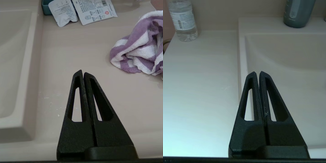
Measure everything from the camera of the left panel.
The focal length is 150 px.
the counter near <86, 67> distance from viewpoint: 0.315 meters.
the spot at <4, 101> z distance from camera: 0.291 meters.
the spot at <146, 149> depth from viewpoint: 0.221 meters.
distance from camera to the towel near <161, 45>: 0.290 meters.
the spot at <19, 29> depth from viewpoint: 0.381 meters.
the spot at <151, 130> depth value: 0.239 meters.
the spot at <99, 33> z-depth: 0.385 meters.
